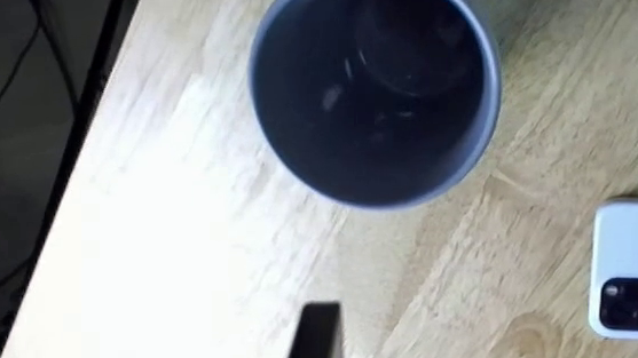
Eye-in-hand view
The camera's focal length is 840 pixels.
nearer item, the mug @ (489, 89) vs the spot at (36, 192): The mug @ (489, 89)
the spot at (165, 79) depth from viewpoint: 44 cm
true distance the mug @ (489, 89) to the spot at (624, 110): 14 cm
